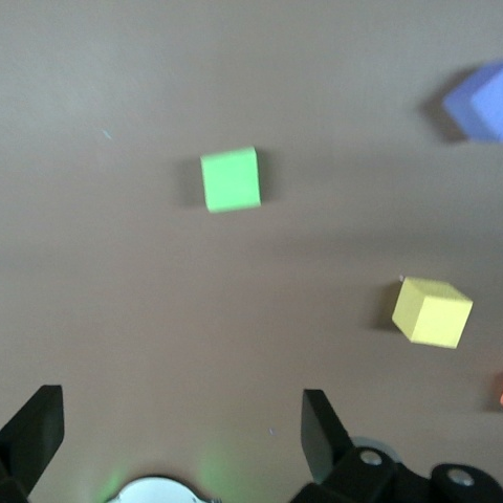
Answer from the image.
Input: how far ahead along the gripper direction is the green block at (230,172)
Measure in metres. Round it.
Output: Approx. 0.29 m.
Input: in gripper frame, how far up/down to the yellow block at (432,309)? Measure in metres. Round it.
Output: Down by 0.03 m.
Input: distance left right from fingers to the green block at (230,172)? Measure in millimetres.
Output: Right by 33 mm.
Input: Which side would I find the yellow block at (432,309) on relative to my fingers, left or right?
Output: Right.
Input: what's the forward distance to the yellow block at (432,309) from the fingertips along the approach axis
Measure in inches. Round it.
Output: Approx. 13 in.
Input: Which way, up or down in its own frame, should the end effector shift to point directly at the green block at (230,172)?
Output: Up.
